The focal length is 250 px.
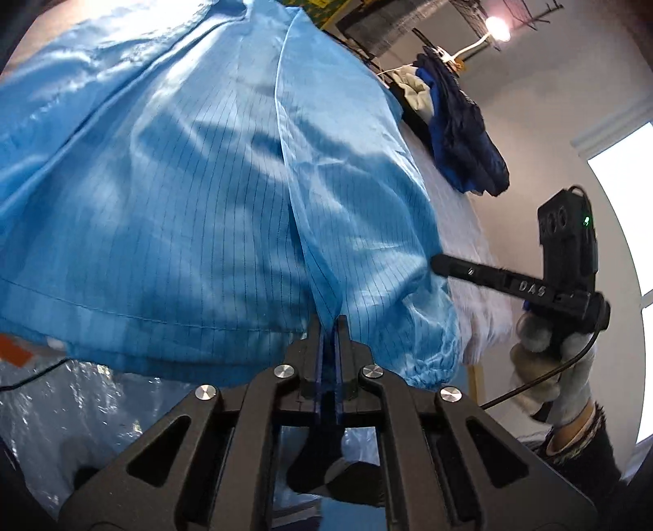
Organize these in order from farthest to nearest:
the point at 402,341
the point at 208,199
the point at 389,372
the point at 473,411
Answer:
the point at 402,341, the point at 208,199, the point at 389,372, the point at 473,411

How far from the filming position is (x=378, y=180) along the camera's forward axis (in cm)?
19.5

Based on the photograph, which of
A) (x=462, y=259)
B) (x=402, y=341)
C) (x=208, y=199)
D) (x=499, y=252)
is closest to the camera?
(x=208, y=199)

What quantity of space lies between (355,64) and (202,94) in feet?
1.117

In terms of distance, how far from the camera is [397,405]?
63 mm

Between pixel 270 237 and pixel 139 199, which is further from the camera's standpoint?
pixel 270 237

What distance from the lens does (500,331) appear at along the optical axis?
343 millimetres

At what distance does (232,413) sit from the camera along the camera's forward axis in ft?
0.209

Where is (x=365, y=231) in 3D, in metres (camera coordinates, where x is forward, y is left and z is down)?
(0.168, -0.026, -0.019)

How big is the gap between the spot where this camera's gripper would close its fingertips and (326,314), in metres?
0.009

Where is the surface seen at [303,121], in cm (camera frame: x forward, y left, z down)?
(18.3, 2.0, -11.2)

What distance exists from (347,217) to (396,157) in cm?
11.8

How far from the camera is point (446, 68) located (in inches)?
14.66

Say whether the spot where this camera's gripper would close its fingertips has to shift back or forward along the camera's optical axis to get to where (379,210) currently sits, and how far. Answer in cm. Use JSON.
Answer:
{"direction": "forward", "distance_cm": 5.5}

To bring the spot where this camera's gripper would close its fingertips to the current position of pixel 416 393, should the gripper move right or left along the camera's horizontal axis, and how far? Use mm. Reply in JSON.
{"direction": "right", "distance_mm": 30}

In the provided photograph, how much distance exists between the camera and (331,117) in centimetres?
21.0

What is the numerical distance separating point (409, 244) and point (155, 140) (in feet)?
0.620

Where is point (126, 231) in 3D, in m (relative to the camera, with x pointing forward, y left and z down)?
(0.082, 0.086, -0.012)

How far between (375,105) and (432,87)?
0.231 m

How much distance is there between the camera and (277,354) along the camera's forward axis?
113 mm

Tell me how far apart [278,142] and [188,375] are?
0.151m

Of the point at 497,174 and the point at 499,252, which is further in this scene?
the point at 499,252

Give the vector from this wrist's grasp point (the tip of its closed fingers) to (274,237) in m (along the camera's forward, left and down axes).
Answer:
(0.001, 0.027, -0.046)

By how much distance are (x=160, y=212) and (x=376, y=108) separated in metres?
0.293

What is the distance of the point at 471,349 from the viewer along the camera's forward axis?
0.269 metres

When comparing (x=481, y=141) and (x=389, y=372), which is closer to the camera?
(x=389, y=372)

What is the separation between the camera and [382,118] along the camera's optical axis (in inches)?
10.90
